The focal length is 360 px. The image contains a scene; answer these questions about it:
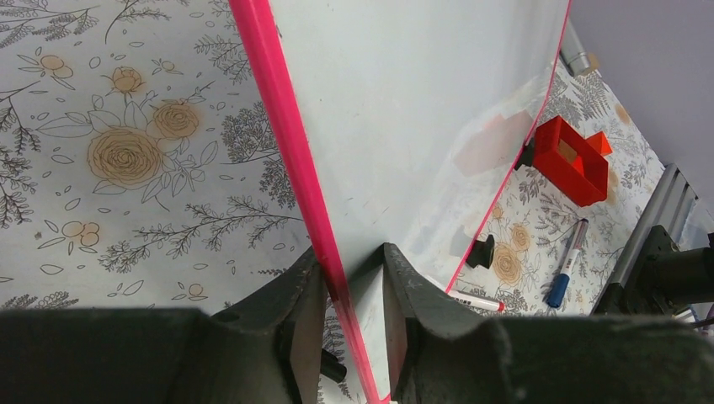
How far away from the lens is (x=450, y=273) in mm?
275

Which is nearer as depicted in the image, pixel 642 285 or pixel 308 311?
pixel 308 311

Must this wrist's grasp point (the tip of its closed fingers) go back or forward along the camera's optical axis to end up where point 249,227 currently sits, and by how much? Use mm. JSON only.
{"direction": "forward", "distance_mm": 94}

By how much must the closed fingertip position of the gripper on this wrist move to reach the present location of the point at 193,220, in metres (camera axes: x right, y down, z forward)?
(-0.102, -0.010, 0.078)

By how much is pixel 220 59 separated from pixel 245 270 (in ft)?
0.54

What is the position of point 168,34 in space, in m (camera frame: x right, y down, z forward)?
(-0.139, -0.126, 0.262)

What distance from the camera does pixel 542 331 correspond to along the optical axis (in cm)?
3.3

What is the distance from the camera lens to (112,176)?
0.21 m

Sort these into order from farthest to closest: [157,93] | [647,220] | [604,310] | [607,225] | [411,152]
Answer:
[647,220]
[607,225]
[604,310]
[157,93]
[411,152]

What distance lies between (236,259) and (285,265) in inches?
1.29

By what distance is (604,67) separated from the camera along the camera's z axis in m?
0.65

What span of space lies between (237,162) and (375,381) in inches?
6.61

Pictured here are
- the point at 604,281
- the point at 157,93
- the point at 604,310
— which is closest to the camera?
the point at 157,93

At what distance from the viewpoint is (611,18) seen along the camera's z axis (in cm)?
61.1

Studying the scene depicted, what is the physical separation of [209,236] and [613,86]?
0.74 metres

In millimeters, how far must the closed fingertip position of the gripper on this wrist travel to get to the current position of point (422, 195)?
43

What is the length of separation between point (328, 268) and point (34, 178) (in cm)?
18.9

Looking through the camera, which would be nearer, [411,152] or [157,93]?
[411,152]

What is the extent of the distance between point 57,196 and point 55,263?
37 millimetres

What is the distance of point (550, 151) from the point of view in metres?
0.41

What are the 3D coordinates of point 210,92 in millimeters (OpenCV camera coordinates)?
(-108, -83, 263)

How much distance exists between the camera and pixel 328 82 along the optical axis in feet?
0.29

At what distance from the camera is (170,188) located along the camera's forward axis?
22.7 centimetres

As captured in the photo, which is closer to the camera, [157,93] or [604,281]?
[157,93]

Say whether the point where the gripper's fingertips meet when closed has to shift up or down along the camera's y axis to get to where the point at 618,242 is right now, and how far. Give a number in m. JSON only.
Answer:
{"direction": "down", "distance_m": 0.029}

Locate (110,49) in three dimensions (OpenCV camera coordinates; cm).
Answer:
(-16.5, -10.4, 23.8)

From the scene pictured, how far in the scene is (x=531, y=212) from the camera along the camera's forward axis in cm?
39.8
